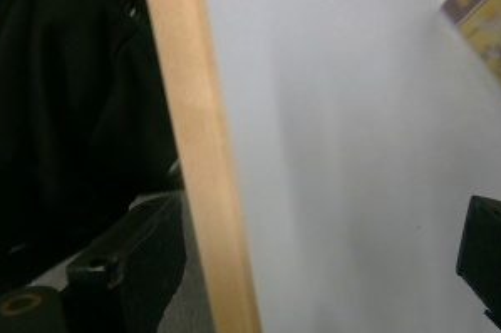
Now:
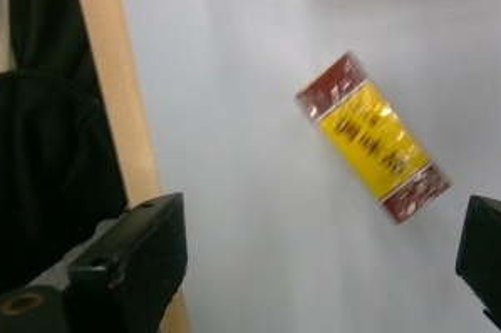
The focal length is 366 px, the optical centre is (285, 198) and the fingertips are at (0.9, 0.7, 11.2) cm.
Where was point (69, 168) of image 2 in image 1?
[101, 110]
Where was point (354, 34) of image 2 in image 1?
out of view
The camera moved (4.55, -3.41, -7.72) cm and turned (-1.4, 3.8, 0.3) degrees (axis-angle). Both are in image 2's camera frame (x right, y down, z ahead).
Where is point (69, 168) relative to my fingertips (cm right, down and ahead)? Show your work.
Same point in image 1: (101, 110)
Lens distortion: small
With the camera's turn undone = (101, 110) rotated by (1.4, -3.8, -0.3) degrees = (68, 98)
Shift in y = 98 - 168 = -70 px
Pixels from centre = 98 - 198 = -100 px
Depth = (focal length * move down - pixels from centre * move ahead) / shift = (366 * (-3.41) - (-100) * (-7.72)) / (-70) = (-1248.06 - 772) / (-70) = -2020.06 / (-70) = 28.9 cm
Right of the camera: about -17.3 cm
Down from the camera: about -2.4 cm
Offset = (right, down, depth) - fingertips = (-17.3, -2.4, 28.9) - (0.9, 0.7, 11.2) = (-18.2, -3.1, 17.7) cm
Is that point where the fingertips would close? no
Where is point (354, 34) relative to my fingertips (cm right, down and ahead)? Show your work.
Same point in image 1: out of view, so can't triangulate
Depth by eye: about 23.4 cm
Right of the camera = (x - centre x) * depth / focal length = (354 - 285) * 23.4 / 366 = 4.4 cm
Down from the camera = (y - centre y) * depth / focal length = (34 - 198) * 23.4 / 366 = -10.5 cm
Offset = (right, down, depth) - fingertips = (4.4, -10.5, 23.4) - (0.9, 0.7, 11.2) = (3.5, -11.2, 12.2) cm
Is that point where the fingertips would close? no
